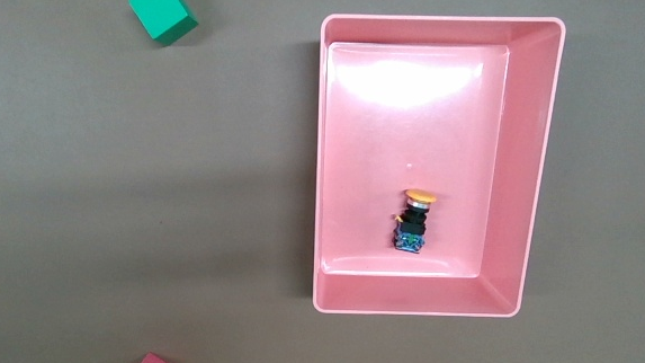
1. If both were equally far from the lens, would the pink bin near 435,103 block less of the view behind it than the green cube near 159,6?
no
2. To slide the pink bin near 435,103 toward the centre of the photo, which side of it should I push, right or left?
right
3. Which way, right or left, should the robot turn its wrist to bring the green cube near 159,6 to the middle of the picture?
left
